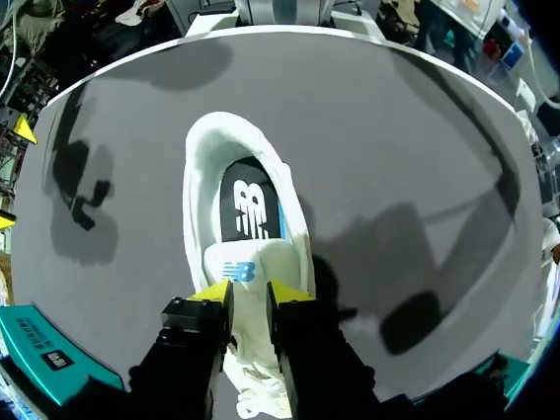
**Question:** What is the distance between the camera and the point at 150,320?
**Answer:** About 7.8 inches.

**Question:** Give me the range from the camera to the point at 272,365.
**Answer:** About 4.2 inches.

**Question:** Depth reading at the point at 83,188?
**Answer:** About 9.1 inches.

**Question:** Along the viewing direction, how far away is the point at 210,42?
**Answer:** About 10.7 inches.

**Question:** depth from camera for the point at 300,159
**Answer:** About 9.0 inches.

**Question:** How far does the point at 103,251 lie from the point of view of this shot?
**Answer:** About 8.4 inches.

**Question:** What's the z-distance of the point at 89,283 from the camera?
**Answer:** About 8.1 inches.

**Question:** How far are the point at 300,159 and the point at 89,283 from each other?
**Answer:** About 14.0 inches.

